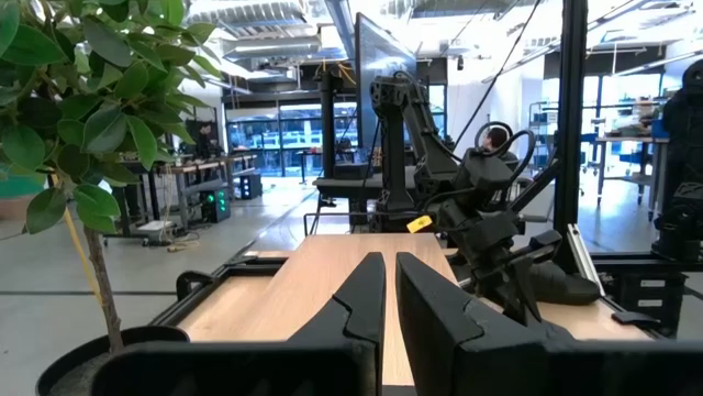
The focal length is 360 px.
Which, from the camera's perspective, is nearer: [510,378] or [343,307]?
[510,378]

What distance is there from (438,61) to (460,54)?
314 mm

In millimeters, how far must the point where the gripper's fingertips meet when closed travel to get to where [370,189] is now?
1074

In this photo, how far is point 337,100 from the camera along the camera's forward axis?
143.8cm

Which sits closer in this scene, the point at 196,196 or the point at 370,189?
the point at 370,189

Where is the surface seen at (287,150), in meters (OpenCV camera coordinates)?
(-1.077, -0.828, 5.720)

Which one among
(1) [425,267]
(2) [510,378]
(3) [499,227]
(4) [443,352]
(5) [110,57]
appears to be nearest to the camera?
(2) [510,378]

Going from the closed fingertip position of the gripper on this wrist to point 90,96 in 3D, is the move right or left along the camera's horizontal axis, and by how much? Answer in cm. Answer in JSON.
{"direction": "left", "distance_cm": 18.0}

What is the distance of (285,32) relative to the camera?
523.3 cm

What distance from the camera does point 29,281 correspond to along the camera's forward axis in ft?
10.24

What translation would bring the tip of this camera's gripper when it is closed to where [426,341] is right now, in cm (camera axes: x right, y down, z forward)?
(0.5, 1.0, -3.5)

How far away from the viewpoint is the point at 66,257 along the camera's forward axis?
369.8 cm

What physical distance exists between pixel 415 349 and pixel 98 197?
0.26 metres

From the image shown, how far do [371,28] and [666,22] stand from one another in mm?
5267

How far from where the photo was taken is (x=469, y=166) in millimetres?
488

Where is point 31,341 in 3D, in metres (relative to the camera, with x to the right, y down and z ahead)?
(-1.980, 0.856, 2.163)

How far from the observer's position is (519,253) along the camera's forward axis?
1.557ft

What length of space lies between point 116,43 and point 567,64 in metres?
0.71

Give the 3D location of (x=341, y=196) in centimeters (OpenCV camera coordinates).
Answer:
(-4.7, -1.9, 127.4)

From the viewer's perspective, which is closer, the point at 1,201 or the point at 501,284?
the point at 501,284

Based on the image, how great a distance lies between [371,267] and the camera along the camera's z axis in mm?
94

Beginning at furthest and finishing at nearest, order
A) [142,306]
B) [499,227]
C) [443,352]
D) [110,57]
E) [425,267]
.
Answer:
1. [142,306]
2. [499,227]
3. [110,57]
4. [425,267]
5. [443,352]

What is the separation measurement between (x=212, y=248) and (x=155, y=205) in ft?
4.65

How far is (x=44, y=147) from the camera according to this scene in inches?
8.79

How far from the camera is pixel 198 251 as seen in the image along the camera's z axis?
377.4 centimetres

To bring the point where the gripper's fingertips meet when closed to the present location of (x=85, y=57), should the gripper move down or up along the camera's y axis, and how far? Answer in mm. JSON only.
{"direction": "up", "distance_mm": 113}

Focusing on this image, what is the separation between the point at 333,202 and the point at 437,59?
4516 millimetres
